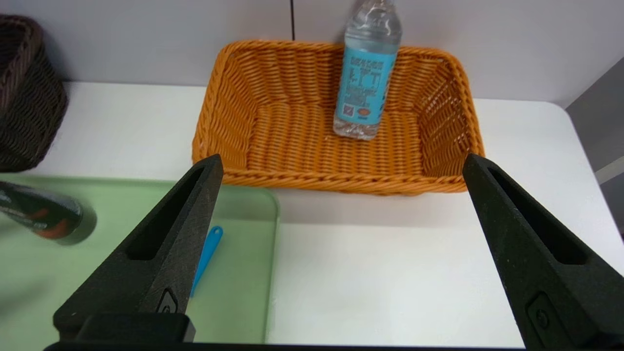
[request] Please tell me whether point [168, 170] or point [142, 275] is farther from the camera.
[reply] Point [168, 170]
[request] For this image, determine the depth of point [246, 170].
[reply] About 30.4 cm
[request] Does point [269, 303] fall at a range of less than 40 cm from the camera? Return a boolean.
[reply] True
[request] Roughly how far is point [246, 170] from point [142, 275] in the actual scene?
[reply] About 23.9 cm
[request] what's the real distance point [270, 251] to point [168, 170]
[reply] About 17.2 cm
